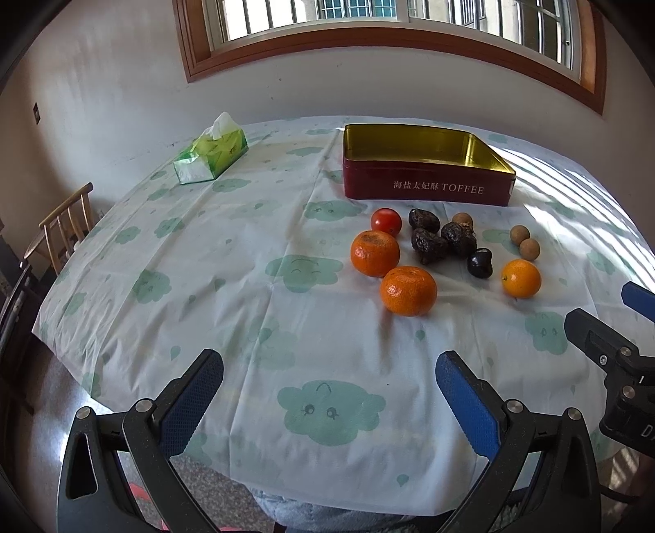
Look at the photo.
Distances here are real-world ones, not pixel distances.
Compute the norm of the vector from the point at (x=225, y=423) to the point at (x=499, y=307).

Around 0.233 m, point to point.

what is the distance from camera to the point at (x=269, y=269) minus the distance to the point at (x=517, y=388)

0.098 m farther.

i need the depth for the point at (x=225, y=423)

The camera is 0.141 m from the point at (x=225, y=423).

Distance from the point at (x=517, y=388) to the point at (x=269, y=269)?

Around 0.235 m, point to point.

